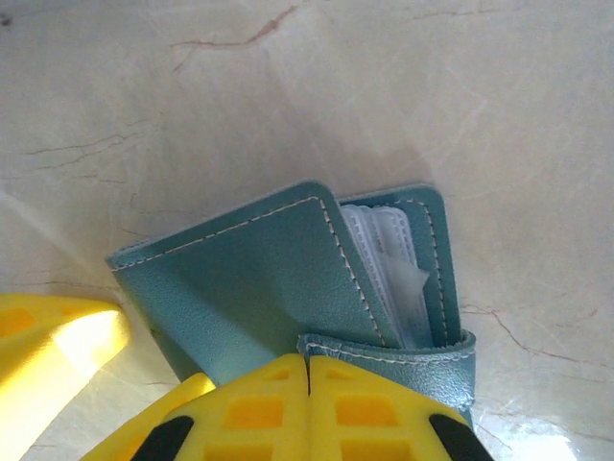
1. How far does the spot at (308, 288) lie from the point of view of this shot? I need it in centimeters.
approximately 7.9 centimeters
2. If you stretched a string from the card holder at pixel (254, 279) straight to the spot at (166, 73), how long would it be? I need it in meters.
approximately 0.046 meters
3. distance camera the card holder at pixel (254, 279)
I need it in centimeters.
approximately 8.1 centimeters
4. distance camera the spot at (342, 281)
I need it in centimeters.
approximately 7.7 centimeters
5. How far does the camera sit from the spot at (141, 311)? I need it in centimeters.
approximately 9.2 centimeters
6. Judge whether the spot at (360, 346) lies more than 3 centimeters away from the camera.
yes
